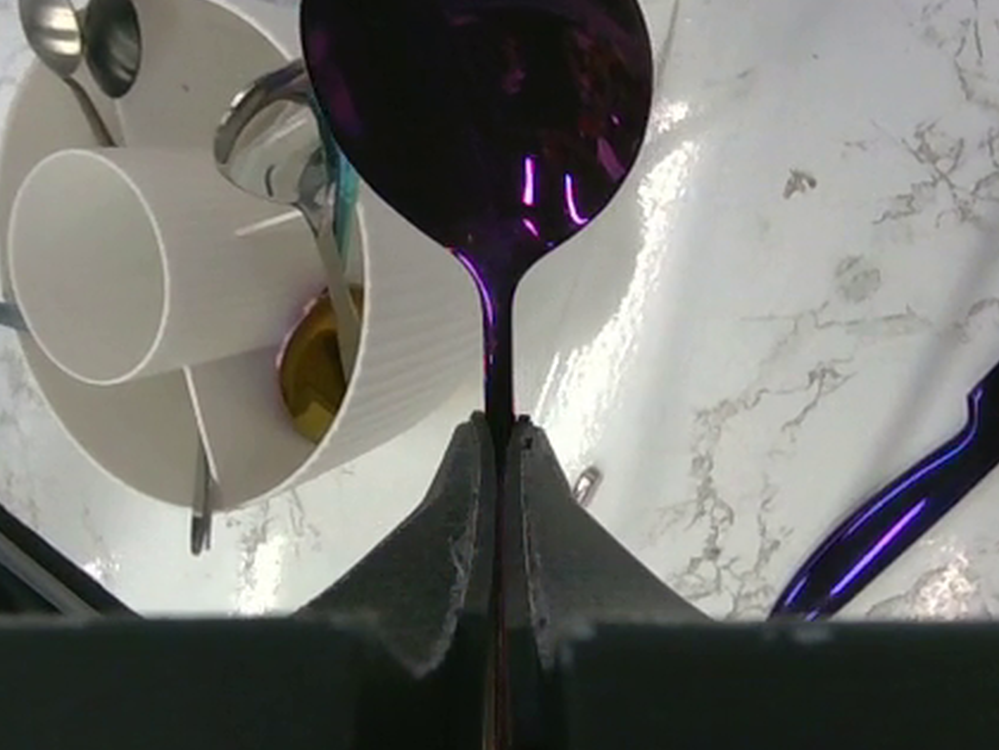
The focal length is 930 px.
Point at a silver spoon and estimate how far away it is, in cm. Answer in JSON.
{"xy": [48, 13], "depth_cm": 25.6}
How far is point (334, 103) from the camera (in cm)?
11.3
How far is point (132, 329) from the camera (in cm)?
25.5
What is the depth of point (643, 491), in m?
0.309
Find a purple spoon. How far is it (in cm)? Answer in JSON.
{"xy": [476, 36], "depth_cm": 10.9}
